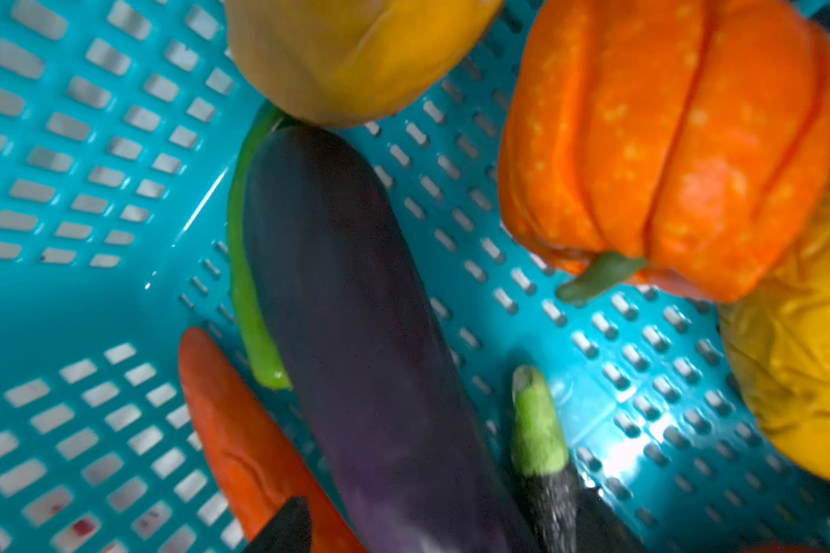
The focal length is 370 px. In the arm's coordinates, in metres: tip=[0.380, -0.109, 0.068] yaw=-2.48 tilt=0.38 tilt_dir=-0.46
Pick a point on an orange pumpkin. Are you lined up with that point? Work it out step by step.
Orange pumpkin: at (672, 125)
Where the gripper would land: (432, 513)
Gap right in the picture ≈ 0.044 m
Gap up in the picture ≈ 0.081 m
Picture right, in the arm's axes = (cos(yaw), sin(yaw)) = (cos(-2.48), sin(-2.48)) = (-0.789, -0.614)
Picture up, in the arm's axes = (-sin(yaw), cos(yaw)) = (0.614, -0.789)
Move = gap right × picture right + gap up × picture up = 0.044 × (-0.789, -0.614) + 0.081 × (0.614, -0.789) = (0.015, -0.091) m
Target = tip + move = (0.380, -0.109) + (0.015, -0.091) = (0.395, -0.200) m
Distance to move = √(0.015² + (-0.091)²) = 0.092 m
Lined up (within 0.02 m)? 0.092 ≥ 0.02, so no
